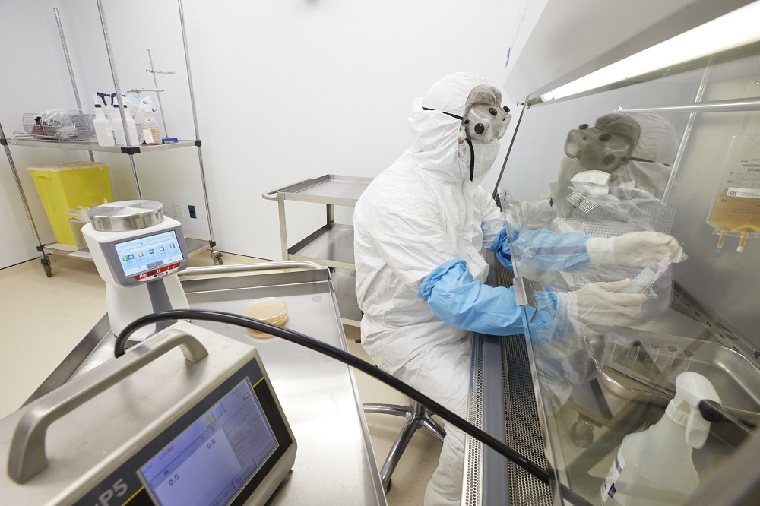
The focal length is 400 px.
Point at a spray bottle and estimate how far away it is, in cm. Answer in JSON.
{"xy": [662, 450], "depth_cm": 62.9}
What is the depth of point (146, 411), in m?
0.633
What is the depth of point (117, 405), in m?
0.644
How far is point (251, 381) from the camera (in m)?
0.748
